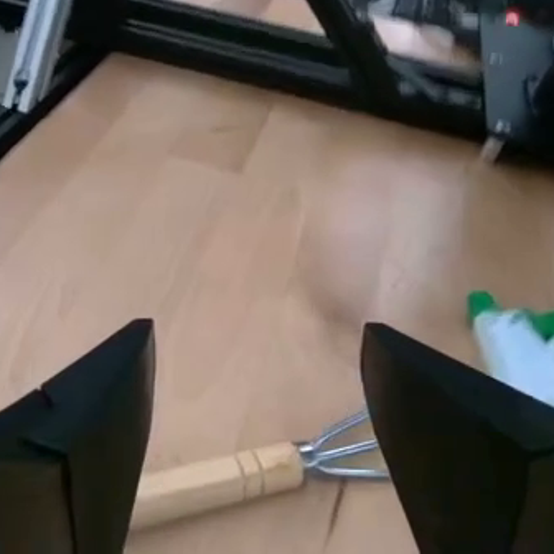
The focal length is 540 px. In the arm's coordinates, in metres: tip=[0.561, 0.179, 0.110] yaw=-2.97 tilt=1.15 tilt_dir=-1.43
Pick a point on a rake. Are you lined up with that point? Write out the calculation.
Rake: pixel (241, 472)
Where the gripper would land, going straight down: (217, 537)
Gap right in the image: about 0.008 m
Gap up in the image: about 0.018 m
Image right, in the arm's axes = (cos(yaw), sin(yaw)) = (cos(-2.97), sin(-2.97)) = (-0.985, -0.171)
Image up, in the arm's axes = (-sin(yaw), cos(yaw)) = (0.171, -0.985)
Move = gap right * image right + gap up * image up = 0.008 * (-0.985, -0.171) + 0.018 * (0.171, -0.985) = (-0.005, -0.019) m
Target = tip + move = (0.561, 0.179) + (-0.005, -0.019) = (0.556, 0.160) m
Distance to move = sqrt((-0.005)^2 + (-0.019)^2) = 0.01965 m
Lined up (within 0.02 m)? 0.01965 < 0.02, so yes
